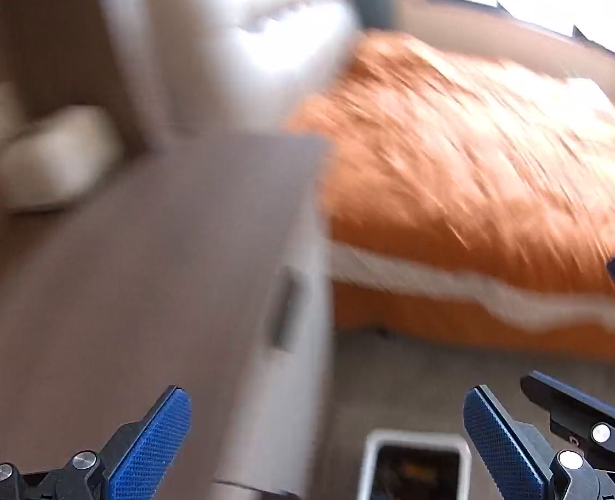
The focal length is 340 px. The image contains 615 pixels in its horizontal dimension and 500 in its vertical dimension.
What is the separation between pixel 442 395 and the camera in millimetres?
856

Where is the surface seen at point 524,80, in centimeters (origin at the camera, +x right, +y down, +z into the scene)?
(113.2, -97.1, 138.5)

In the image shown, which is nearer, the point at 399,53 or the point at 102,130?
the point at 102,130

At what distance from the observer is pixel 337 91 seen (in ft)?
3.745

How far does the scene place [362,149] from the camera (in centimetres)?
82.2

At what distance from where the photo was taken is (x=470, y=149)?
827 mm

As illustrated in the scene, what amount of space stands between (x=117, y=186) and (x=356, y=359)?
841 millimetres

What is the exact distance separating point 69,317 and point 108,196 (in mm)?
155

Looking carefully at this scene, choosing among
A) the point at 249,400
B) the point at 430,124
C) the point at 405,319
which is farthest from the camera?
the point at 430,124

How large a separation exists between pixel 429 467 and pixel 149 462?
78.3 centimetres

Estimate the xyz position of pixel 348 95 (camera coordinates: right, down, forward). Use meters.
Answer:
(0.137, -0.555, 1.110)

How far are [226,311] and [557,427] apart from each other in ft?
0.600

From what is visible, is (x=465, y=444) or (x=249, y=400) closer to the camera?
(x=249, y=400)

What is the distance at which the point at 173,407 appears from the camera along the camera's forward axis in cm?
9.4

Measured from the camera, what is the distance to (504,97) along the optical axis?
3.850 ft

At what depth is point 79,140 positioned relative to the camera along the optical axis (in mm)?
300

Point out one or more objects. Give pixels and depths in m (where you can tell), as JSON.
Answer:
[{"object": "white square bin", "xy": [412, 486], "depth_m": 0.608}, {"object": "orange cover", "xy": [488, 163], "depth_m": 0.781}, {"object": "grey floor", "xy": [378, 382], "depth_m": 0.912}, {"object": "pale cabinet", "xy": [279, 316]}]

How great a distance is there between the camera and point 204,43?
491 mm
